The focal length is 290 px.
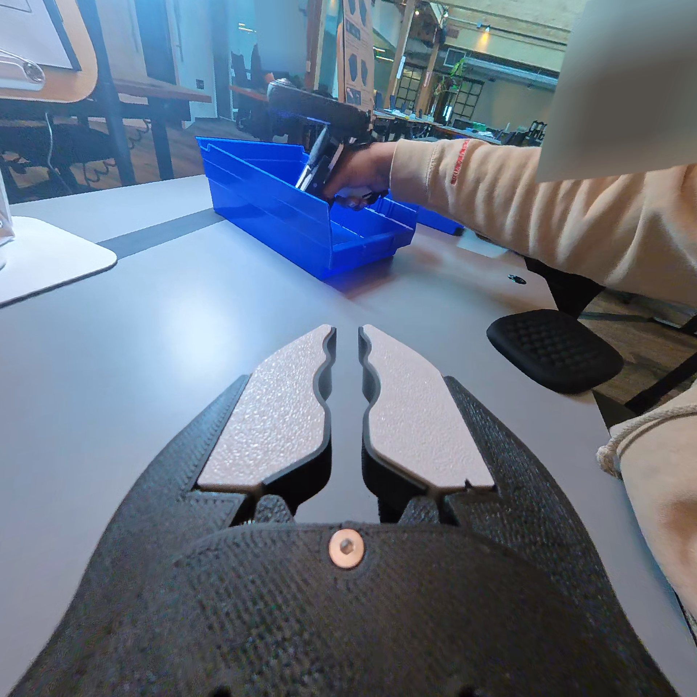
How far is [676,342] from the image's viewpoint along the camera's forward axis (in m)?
2.29

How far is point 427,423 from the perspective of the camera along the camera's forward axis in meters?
0.08

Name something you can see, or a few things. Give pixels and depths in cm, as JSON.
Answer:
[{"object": "bin", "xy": [271, 211], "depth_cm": 39.6}, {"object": "black chair armrest", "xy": [554, 350], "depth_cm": 35.8}, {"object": "grey table", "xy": [188, 339], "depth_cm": 27.1}]

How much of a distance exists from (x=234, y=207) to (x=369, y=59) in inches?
38.85

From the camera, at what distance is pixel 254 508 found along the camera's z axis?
0.204ft

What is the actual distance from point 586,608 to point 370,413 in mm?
53

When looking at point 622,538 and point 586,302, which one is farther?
point 586,302

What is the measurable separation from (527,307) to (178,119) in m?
2.21

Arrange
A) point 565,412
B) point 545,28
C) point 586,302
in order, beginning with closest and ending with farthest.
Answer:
1. point 565,412
2. point 586,302
3. point 545,28

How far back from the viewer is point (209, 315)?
0.30 m

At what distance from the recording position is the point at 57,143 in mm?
1539

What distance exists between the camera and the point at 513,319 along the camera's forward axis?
40.0 centimetres

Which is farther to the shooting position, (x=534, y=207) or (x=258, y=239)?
(x=258, y=239)

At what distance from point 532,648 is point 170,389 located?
0.816 ft

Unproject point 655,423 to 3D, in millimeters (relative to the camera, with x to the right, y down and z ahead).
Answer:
(250, 61, 238)

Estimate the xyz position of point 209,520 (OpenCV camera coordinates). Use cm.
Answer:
(-2.7, 3.4, 5.7)

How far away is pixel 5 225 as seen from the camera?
310 millimetres

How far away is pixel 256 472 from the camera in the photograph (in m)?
0.07
